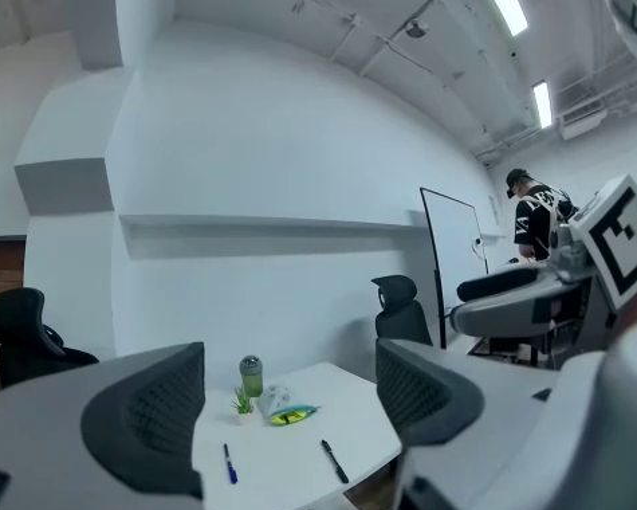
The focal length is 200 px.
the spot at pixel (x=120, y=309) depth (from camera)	53 cm.
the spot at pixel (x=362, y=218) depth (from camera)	117 cm.
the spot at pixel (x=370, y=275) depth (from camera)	135 cm.
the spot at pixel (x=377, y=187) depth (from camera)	130 cm.
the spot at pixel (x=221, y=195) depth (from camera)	76 cm.
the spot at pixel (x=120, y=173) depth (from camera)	51 cm.
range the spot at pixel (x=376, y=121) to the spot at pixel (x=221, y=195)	147 cm.
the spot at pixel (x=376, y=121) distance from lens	151 cm.
